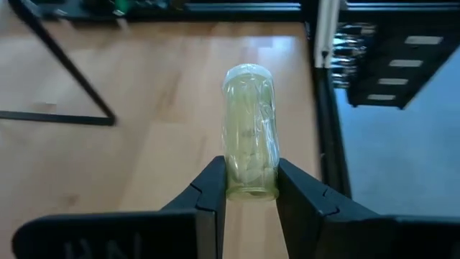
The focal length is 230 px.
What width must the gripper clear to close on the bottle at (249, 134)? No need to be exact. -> Roughly 26mm
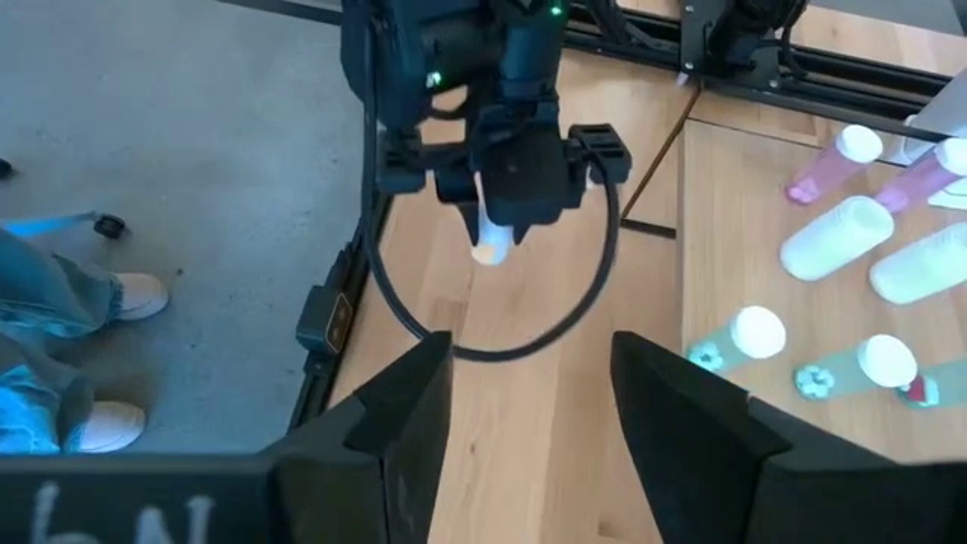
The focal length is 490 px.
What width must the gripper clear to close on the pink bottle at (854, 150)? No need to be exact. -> Roughly 24mm
